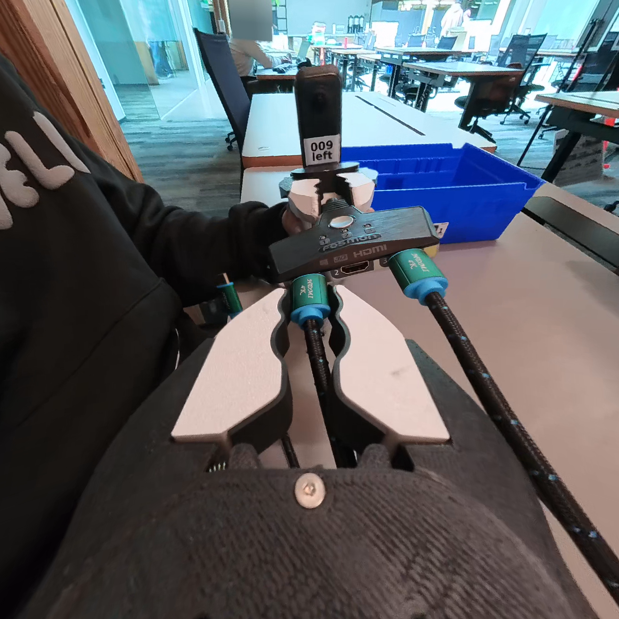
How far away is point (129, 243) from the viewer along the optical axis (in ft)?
0.921

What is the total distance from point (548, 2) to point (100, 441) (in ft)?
24.822

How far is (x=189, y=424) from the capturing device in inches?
2.59

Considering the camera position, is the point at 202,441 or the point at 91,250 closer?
the point at 202,441

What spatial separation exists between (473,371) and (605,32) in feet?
10.911

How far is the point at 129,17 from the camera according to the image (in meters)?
3.573

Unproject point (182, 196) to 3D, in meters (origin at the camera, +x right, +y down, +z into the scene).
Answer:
(-1.128, -1.010, 2.314)

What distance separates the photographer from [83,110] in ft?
1.873

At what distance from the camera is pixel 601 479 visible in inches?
8.37

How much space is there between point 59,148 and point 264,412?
345mm

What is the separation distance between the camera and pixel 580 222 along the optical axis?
508 millimetres

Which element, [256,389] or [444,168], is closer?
[256,389]

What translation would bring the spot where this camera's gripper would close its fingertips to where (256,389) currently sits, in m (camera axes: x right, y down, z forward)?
(-0.015, 0.031, -0.070)

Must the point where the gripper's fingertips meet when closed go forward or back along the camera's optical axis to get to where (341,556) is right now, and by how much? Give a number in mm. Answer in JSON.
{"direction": "back", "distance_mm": 102}

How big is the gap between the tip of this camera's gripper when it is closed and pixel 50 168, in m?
0.288

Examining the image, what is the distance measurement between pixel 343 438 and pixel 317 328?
0.170 feet

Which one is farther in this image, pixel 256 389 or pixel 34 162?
pixel 34 162

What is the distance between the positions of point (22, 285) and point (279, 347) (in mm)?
246

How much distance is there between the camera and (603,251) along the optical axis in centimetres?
44.0

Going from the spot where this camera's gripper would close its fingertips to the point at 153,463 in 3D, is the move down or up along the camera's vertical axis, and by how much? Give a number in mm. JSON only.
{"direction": "down", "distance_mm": 42}

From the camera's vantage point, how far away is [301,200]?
0.676 ft

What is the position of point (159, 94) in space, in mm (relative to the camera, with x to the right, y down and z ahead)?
(-2490, -3559, 4308)

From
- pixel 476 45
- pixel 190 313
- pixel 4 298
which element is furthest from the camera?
pixel 476 45

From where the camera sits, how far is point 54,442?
0.628 feet

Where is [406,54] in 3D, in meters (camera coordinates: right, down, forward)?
(1.269, -3.354, 3.414)

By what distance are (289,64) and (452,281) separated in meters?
3.576

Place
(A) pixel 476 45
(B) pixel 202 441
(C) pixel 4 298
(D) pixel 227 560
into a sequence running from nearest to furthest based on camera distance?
(D) pixel 227 560 → (B) pixel 202 441 → (C) pixel 4 298 → (A) pixel 476 45
